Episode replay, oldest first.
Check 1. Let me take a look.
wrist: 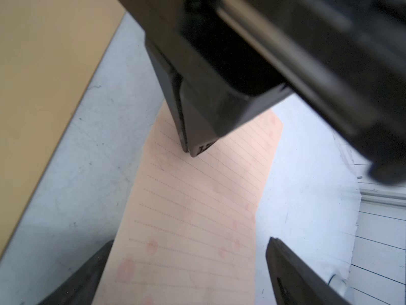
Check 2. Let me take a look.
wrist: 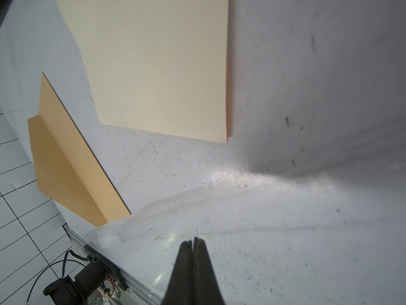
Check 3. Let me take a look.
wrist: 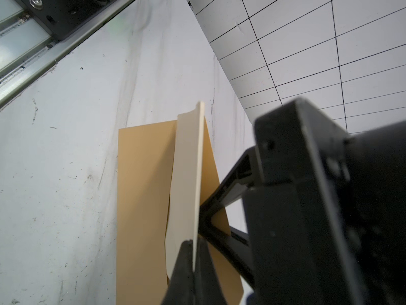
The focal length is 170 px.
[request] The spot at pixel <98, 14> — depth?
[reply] The distance from the camera to the spot at pixel <98, 14> is 0.251 m.
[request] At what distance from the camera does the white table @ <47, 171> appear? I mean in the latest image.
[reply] The distance between the camera and the white table @ <47, 171> comes out to 0.186 m.
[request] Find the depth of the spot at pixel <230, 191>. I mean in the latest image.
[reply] From the lens, the spot at pixel <230, 191> is about 0.112 m away.
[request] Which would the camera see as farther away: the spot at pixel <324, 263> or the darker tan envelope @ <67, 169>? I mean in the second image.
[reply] Between the spot at pixel <324, 263> and the darker tan envelope @ <67, 169>, the more distant from the lens is the darker tan envelope @ <67, 169>.
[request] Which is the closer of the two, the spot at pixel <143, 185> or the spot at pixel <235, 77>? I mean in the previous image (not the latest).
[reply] Of the spot at pixel <143, 185> and the spot at pixel <235, 77>, the one in front from the camera's view is the spot at pixel <235, 77>.
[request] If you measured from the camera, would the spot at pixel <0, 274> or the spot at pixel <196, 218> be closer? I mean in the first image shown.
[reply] Comparing the spot at pixel <0, 274> and the spot at pixel <196, 218>, the smaller distance from the camera belongs to the spot at pixel <0, 274>.
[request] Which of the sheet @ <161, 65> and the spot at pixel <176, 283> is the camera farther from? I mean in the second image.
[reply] Between the sheet @ <161, 65> and the spot at pixel <176, 283>, the one lying at greater depth is the sheet @ <161, 65>.
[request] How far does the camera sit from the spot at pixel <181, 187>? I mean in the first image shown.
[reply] The distance from the camera to the spot at pixel <181, 187> is 0.122 m.
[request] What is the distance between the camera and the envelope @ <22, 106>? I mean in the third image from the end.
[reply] Along the camera's viewing axis, the envelope @ <22, 106> is 0.069 m out.
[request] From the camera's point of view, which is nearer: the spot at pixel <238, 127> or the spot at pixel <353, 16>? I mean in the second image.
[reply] In the depth comparison of the spot at pixel <238, 127> and the spot at pixel <353, 16>, the closer one is the spot at pixel <353, 16>.
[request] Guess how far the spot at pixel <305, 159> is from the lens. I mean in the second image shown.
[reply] Seen from the camera, the spot at pixel <305, 159> lies at a depth of 0.095 m.
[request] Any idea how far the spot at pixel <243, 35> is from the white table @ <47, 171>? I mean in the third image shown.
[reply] A string stretched from the spot at pixel <243, 35> to the white table @ <47, 171> would measure 0.547 m.
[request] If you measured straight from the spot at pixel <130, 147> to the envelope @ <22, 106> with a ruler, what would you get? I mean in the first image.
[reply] As the crow flies, the spot at pixel <130, 147> to the envelope @ <22, 106> is 0.048 m.
